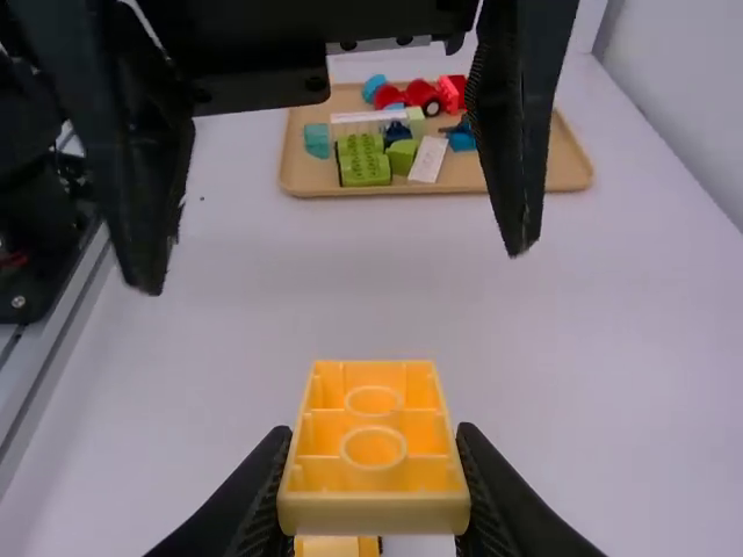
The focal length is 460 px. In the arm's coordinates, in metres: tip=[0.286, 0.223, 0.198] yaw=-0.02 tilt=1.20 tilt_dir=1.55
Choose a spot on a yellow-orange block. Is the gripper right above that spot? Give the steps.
Yellow-orange block: pixel (373, 469)
Spot straight below the gripper: (376, 450)
Offset right in the image: about -0.001 m
Offset up in the image: about -0.008 m
Image right, in the arm's axes = (cos(yaw), sin(yaw)) = (cos(-0.02), sin(-0.02)) = (1.000, -0.020)
Image up, in the arm's axes = (-sin(yaw), cos(yaw)) = (0.020, 1.000)
Move = offset right * image right + offset up * image up = -0.001 * (1.000, -0.020) + (-0.008) * (0.020, 1.000) = (-0.001, -0.008) m
Goal = tip + move = (0.286, 0.223) + (-0.001, -0.008) = (0.285, 0.215) m
Distance to move = sqrt((-0.001)^2 + (-0.008)^2) = 0.008 m
Lined up (within 0.02 m)? 0.008 < 0.02, so yes
